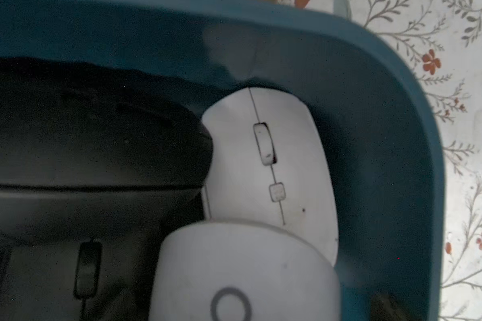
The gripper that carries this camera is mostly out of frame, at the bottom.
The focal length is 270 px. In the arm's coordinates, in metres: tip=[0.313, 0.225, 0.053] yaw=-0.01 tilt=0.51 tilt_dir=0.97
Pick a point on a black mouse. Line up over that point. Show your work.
Black mouse: pixel (40, 131)
Spot straight below the gripper: (258, 305)
Offset right in the picture: about -0.061 m
Offset up in the picture: about 0.055 m
Picture right, in the arm's axes = (cos(yaw), sin(yaw)) = (cos(-0.01), sin(-0.01)) = (1.000, -0.010)
Picture up, in the arm's axes = (-sin(yaw), cos(yaw)) = (0.010, 1.000)
Move = offset right * picture right + offset up * picture up = -0.061 * (1.000, -0.010) + 0.055 * (0.010, 1.000) = (-0.060, 0.056) m
New position = tip + move = (0.313, 0.225) + (-0.060, 0.056) = (0.253, 0.281) m
Length of the move = sqrt((-0.060)^2 + 0.056^2) = 0.082 m
Already lined up (within 0.02 m)? 0.082 >= 0.02, so no
